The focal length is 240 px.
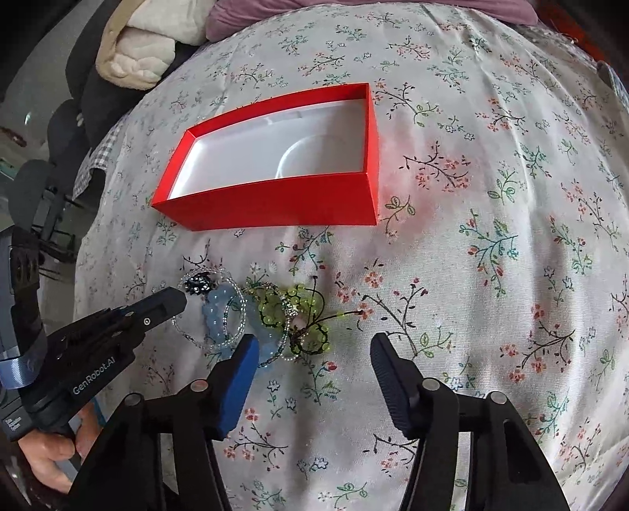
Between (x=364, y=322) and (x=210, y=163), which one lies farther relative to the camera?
(x=210, y=163)

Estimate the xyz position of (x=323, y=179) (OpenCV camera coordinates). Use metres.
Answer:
(0.004, -0.050, 0.119)

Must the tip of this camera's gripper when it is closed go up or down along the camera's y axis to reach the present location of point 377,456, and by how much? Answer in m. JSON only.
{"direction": "down", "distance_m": 0.072}

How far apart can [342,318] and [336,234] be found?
0.058 meters

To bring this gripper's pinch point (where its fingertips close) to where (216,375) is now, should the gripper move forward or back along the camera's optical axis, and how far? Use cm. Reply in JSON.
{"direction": "back", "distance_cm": 4.9}

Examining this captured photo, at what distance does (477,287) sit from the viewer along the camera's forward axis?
12.5 centimetres

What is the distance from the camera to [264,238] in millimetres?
183

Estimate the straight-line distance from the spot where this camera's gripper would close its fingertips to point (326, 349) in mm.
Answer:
22

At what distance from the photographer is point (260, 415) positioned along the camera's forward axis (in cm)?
15.1

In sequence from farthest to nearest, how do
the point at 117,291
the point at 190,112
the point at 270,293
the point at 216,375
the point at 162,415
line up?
the point at 190,112, the point at 117,291, the point at 270,293, the point at 216,375, the point at 162,415

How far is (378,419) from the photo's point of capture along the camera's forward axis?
0.121m

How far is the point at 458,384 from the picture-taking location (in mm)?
115

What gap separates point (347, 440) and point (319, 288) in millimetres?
100

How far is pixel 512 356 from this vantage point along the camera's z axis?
0.351ft

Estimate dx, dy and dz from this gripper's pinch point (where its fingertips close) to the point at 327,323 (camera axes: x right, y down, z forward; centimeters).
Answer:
(0.7, -0.7, 2.2)

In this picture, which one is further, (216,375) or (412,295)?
(412,295)

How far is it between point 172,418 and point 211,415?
0.045 feet

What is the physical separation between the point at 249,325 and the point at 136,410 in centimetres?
12.0

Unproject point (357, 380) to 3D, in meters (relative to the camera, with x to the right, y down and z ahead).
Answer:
(0.026, 0.062, 0.135)

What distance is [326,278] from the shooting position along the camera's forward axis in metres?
0.158

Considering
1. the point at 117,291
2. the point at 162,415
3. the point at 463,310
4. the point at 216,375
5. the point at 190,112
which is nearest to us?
the point at 162,415

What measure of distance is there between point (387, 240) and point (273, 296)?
0.087m

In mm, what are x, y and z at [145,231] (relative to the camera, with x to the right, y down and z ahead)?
(-210, -56, 240)

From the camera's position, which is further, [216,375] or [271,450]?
[271,450]

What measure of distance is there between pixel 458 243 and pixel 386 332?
0.239ft

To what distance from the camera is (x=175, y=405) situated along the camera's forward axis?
6.3 cm

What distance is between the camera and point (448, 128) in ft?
0.509
